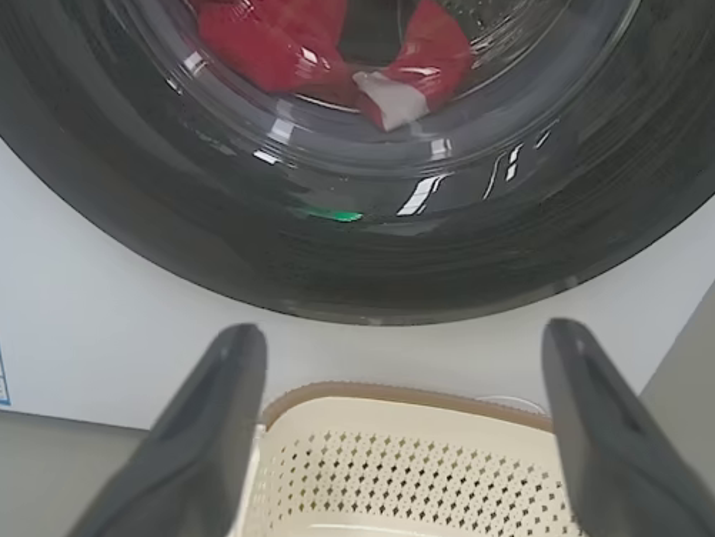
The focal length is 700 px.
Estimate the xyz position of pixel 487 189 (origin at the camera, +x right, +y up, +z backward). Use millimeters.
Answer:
(82, 49, -434)

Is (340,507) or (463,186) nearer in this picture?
(463,186)

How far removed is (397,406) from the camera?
0.562 m

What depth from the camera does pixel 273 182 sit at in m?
0.441

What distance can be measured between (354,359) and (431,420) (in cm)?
8.2

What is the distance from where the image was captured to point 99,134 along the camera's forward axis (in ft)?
1.379

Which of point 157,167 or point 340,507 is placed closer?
point 157,167

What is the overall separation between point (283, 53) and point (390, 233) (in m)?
0.162

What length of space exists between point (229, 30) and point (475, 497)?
43.2 cm

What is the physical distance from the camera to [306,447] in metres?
0.569

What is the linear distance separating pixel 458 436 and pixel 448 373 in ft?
0.179

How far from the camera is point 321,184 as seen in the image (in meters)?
0.445

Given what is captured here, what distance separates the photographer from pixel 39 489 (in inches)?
23.48

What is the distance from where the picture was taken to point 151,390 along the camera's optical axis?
599 mm

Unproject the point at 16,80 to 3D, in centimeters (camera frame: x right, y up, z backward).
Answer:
(-19.1, 10.5, -40.2)

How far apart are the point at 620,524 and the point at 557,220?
0.372 metres

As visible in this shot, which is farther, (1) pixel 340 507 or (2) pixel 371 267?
(1) pixel 340 507

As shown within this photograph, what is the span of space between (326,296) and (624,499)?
0.401 m

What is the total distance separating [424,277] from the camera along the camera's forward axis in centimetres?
44.9

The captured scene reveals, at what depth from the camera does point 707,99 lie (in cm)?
37.5

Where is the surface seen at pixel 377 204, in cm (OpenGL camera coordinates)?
(1.3, 3.9, -44.1)
